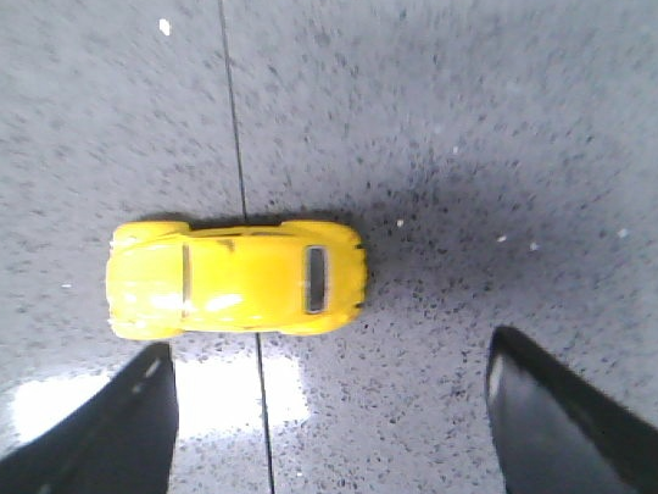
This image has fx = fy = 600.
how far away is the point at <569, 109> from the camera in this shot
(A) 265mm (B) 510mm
A

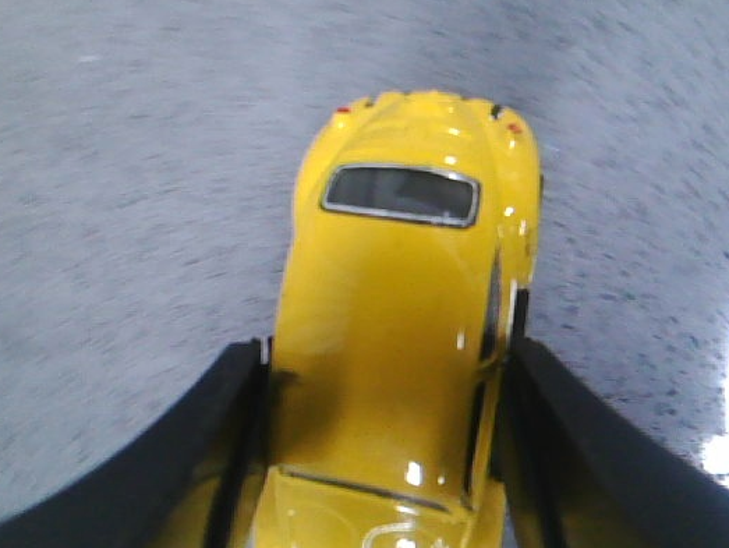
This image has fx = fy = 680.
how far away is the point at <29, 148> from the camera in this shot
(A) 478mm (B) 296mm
B

